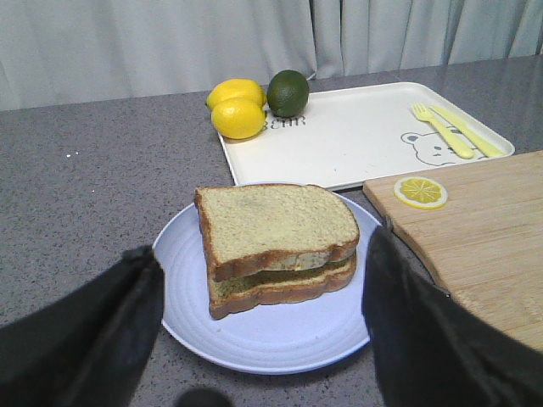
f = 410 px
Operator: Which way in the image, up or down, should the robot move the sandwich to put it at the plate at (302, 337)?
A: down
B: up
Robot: A
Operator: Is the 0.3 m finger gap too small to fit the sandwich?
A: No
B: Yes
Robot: A
